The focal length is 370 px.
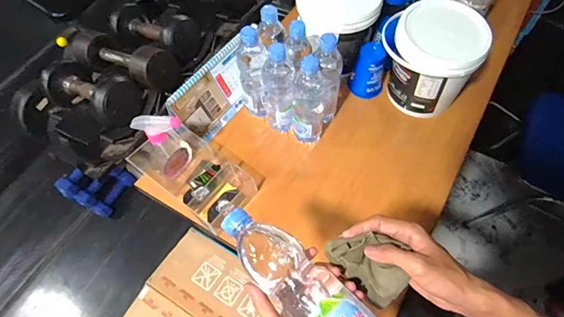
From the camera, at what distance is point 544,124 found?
1.501 meters

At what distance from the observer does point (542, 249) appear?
150.6 cm

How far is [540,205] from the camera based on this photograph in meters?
1.240

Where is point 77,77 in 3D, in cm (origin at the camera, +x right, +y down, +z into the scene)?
(-47.1, -18.8, 90.5)

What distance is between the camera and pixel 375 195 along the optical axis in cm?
81.0

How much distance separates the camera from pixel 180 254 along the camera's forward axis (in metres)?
0.812

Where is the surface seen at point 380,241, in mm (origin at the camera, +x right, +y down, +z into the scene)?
(106, 89, 396)

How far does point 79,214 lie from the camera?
2.014 metres

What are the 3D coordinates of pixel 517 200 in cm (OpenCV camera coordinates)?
(102.4, 18.5, 155.3)

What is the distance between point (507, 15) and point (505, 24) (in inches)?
1.31

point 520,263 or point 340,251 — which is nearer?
point 340,251

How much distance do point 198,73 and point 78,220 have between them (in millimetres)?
1521

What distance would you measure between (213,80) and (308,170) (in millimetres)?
296

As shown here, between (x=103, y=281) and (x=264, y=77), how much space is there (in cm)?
127.0

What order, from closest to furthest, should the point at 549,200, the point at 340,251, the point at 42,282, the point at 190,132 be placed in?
the point at 340,251 → the point at 190,132 → the point at 549,200 → the point at 42,282

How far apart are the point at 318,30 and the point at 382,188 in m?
0.382

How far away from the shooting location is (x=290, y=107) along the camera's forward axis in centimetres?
80.1

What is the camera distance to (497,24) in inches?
45.97

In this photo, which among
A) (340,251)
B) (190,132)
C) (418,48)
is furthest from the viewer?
(190,132)

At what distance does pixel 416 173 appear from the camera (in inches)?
32.25

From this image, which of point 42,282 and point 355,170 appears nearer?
point 355,170

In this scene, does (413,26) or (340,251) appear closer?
(340,251)

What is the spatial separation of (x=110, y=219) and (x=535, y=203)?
66.67 inches
